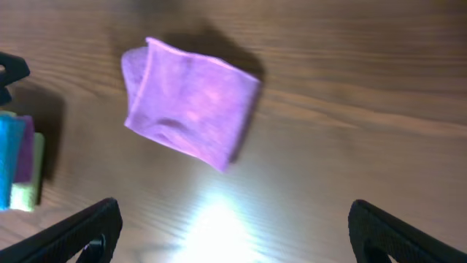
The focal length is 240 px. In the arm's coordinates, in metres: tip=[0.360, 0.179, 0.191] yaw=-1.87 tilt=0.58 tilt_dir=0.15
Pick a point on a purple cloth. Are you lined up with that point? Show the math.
Purple cloth: at (192, 93)
Spot straight below the gripper: (277, 173)
Error right in the picture ≈ -0.097 m
Error up in the picture ≈ 0.095 m
Picture right, in the arm's axes = (cos(yaw), sin(yaw)) = (cos(-1.87), sin(-1.87)) = (-0.295, -0.956)
Picture up, in the arm's axes = (-sin(yaw), cos(yaw)) = (0.956, -0.295)
Move = error right × picture right + error up × picture up = -0.097 × (-0.295, -0.956) + 0.095 × (0.956, -0.295) = (0.119, 0.065) m
Target = tip + move = (0.360, 0.179) + (0.119, 0.065) = (0.479, 0.244) m
Distance to move = √(0.119² + 0.065²) = 0.136 m
Lined up (within 0.02 m)? 0.136 ≥ 0.02, so no
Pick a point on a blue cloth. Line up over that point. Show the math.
Blue cloth: at (12, 125)
Spot straight below the gripper: (277, 173)
Error right in the picture ≈ -0.359 m
Error up in the picture ≈ 0.060 m
Picture right, in the arm's axes = (cos(yaw), sin(yaw)) = (cos(-1.87), sin(-1.87)) = (-0.295, -0.956)
Picture up, in the arm's axes = (-sin(yaw), cos(yaw)) = (0.956, -0.295)
Move = error right × picture right + error up × picture up = -0.359 × (-0.295, -0.956) + 0.060 × (0.956, -0.295) = (0.163, 0.326) m
Target = tip + move = (0.360, 0.179) + (0.163, 0.326) = (0.523, 0.505) m
Distance to move = √(0.163² + 0.326²) = 0.364 m
Lined up before moving (within 0.02 m)? 0.364 ≥ 0.02, so no
